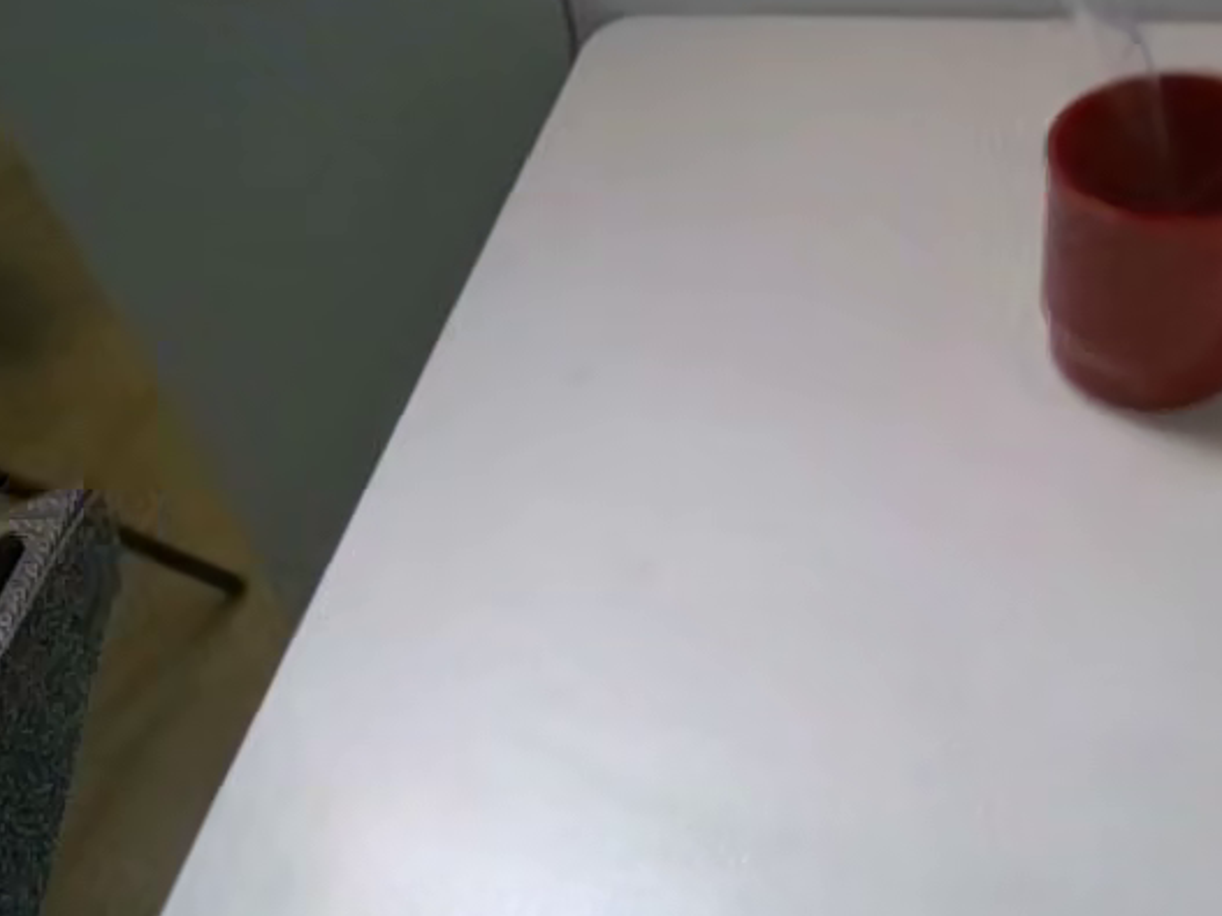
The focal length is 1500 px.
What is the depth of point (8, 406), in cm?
201.3
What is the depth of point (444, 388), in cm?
60.6
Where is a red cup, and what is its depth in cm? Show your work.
Position in the image: (1165, 265)
Edges: (1169, 408), (1180, 72)
Size in pixels = √((1180 - 1169)² + (408 - 72)²) = 336 px
Real size ≈ 11.1 cm
Depth = focal length × real size / size in pixels = 1500 × 11.1 / 336 = 49.6 cm
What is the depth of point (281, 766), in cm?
51.2
